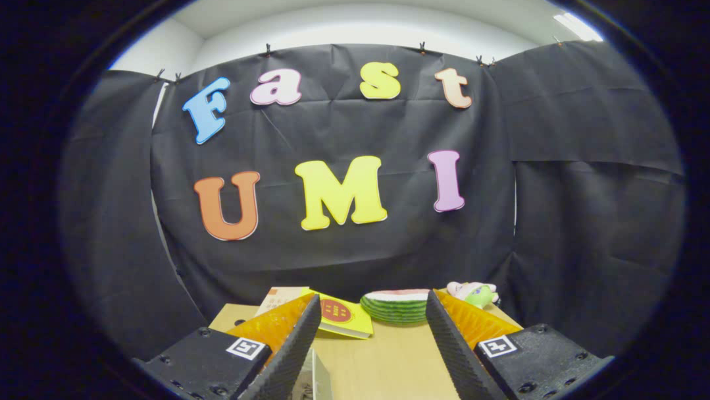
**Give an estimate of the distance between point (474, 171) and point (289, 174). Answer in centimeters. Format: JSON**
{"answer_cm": 84.7}

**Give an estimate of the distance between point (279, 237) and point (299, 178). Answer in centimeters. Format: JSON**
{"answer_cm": 28.8}

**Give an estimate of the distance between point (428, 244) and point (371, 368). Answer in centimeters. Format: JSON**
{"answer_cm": 65.4}

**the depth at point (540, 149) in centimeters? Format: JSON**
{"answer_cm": 72.8}

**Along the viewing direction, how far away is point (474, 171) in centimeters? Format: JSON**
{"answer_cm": 92.9}

